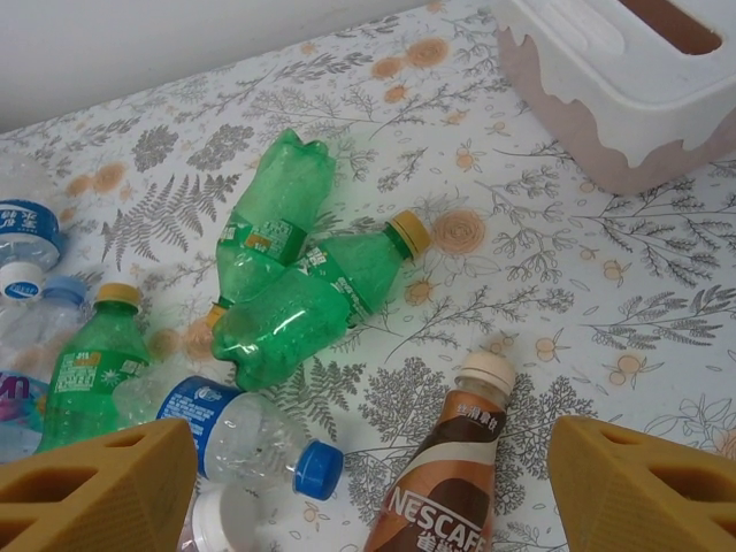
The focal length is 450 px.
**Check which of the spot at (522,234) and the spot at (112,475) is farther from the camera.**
The spot at (522,234).

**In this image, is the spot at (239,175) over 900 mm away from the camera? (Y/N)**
N.

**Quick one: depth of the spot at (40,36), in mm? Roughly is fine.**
529 mm.

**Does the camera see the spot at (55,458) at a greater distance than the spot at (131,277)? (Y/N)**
N.

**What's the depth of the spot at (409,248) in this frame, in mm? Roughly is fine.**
304 mm.

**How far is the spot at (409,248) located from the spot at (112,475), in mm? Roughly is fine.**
250 mm.

